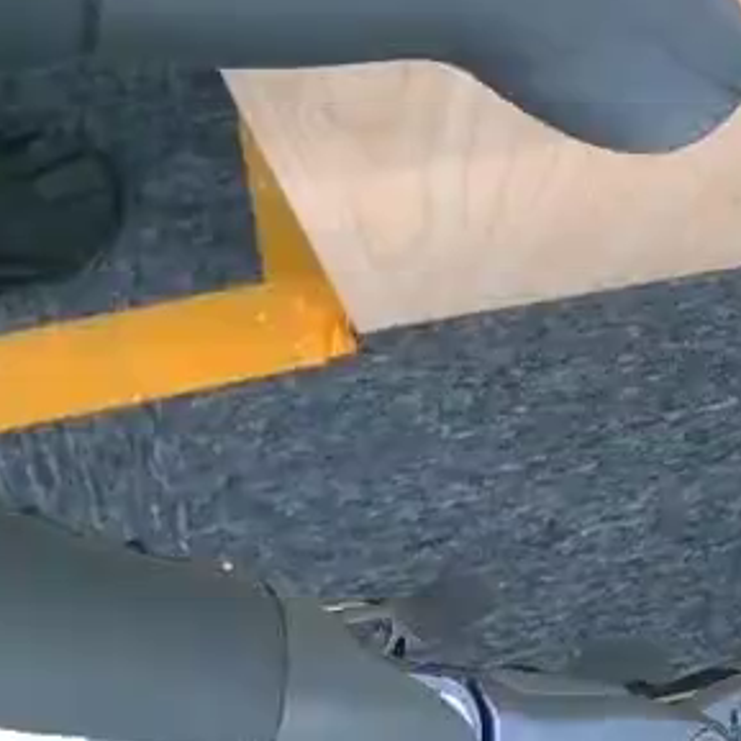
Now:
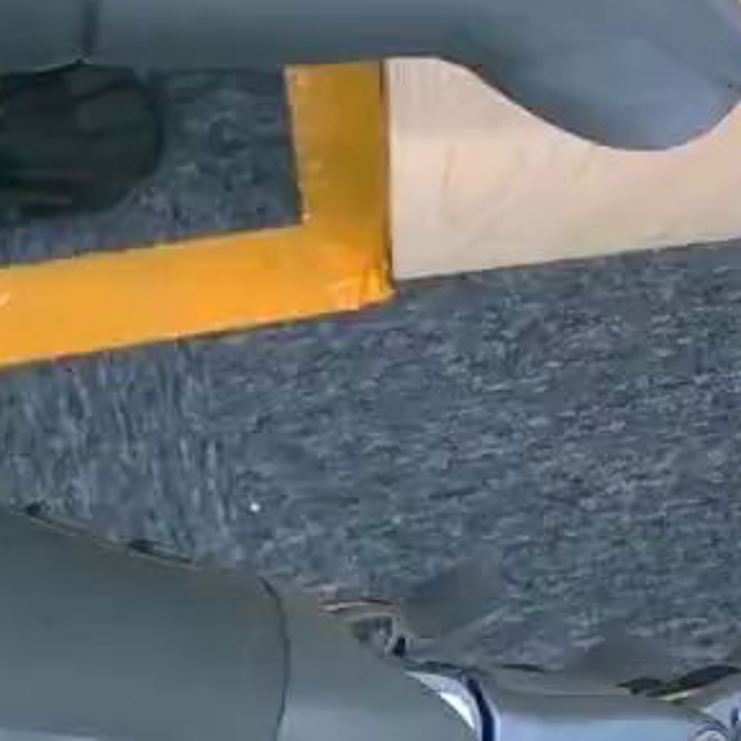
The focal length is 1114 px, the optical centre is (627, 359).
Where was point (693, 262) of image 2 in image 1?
[657, 300]
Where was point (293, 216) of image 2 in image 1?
[254, 275]
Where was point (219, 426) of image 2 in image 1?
[187, 488]
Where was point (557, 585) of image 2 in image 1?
[537, 630]
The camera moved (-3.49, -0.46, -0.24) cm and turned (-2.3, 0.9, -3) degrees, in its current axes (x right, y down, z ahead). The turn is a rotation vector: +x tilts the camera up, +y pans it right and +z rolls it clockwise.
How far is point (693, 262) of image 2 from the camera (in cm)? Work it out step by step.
In image 1: (657, 300)
Lens distortion: small
With the camera's turn undone = (657, 300) rotated by (2.3, -0.9, 3) degrees = (644, 256)
Shift in x = 644 - 693 = -49 px
Pixels from centre = 644 - 627 = 17 px
Depth = (focal length * move right - pixels from centre * move ahead) / shift = (1114 * (-3.49) - 17 * (-0.24)) / (-49) = (-3887.86 - (-4.08)) / (-49) = -3883.78 / (-49) = 79.3 cm
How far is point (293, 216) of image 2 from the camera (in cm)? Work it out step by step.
In image 1: (254, 275)
Lens distortion: small
With the camera's turn undone = (254, 275) rotated by (2.3, -0.9, 3) degrees = (239, 209)
Shift in x = 239 - 293 = -54 px
Pixels from centre = 239 - 627 = -388 px
Depth = (focal length * move right - pixels from centre * move ahead) / shift = (1114 * (-3.49) - (-388) * (-0.24)) / (-54) = (-3887.86 - 93.12) / (-54) = -3980.98 / (-54) = 73.7 cm
